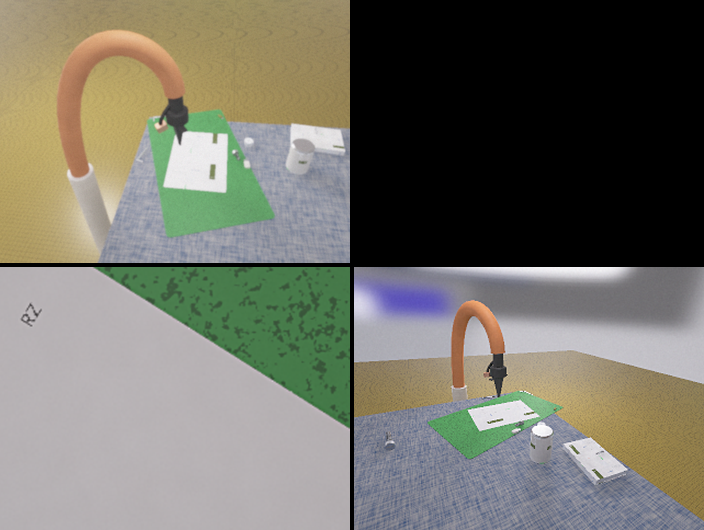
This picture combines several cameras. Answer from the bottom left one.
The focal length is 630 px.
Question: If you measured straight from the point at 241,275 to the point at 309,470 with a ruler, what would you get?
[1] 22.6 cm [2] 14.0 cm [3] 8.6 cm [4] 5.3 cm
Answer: 4

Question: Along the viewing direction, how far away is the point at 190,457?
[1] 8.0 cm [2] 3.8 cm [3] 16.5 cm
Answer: 3

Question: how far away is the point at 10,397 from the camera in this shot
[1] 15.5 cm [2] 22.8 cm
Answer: 1

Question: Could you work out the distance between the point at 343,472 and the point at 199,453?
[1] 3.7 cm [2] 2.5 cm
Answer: 1

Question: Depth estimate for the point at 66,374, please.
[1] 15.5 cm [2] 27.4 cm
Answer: 1

